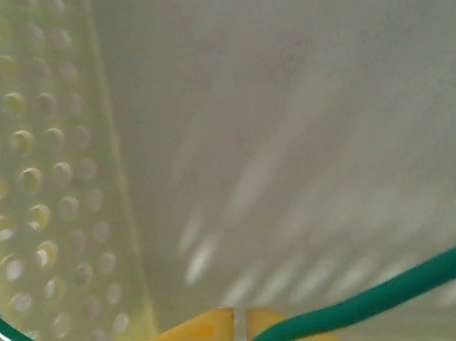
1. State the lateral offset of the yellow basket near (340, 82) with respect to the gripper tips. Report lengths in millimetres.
41 right
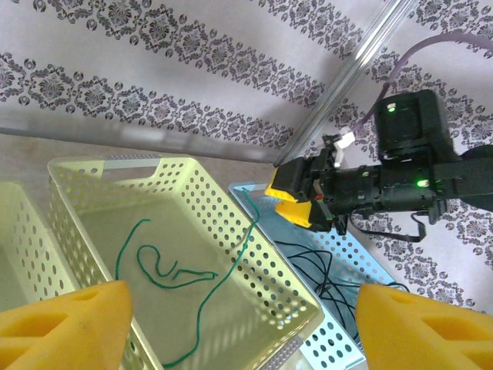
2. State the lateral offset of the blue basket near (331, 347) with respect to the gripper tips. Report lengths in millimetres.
107 right
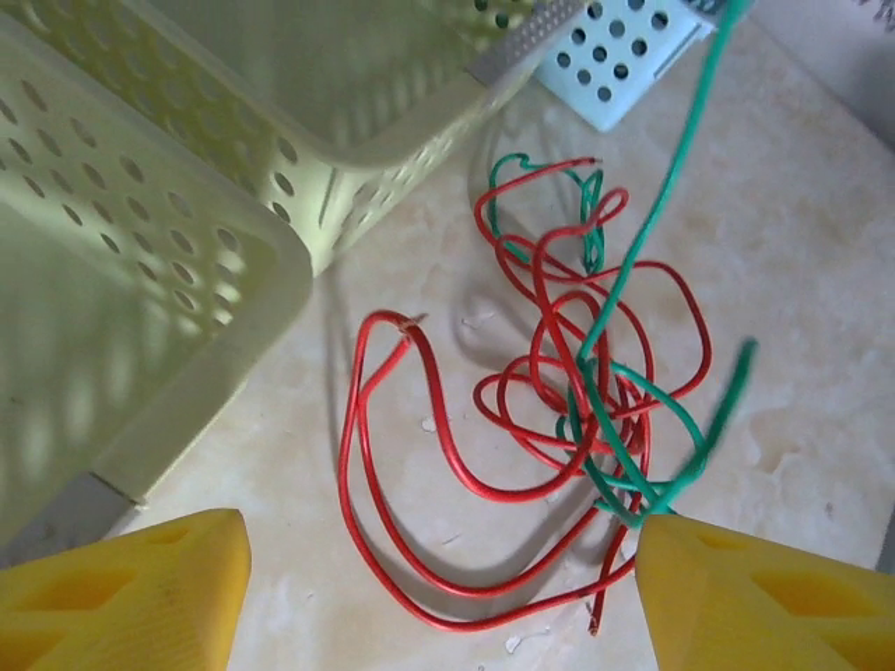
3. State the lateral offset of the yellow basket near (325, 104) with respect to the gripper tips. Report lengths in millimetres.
55 left
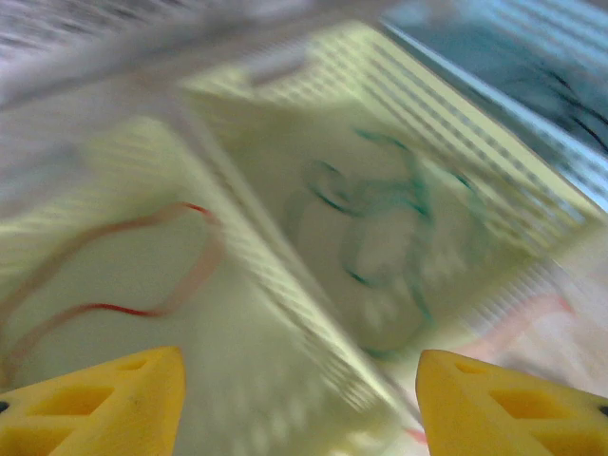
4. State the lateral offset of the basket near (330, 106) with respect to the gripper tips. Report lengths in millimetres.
33 right
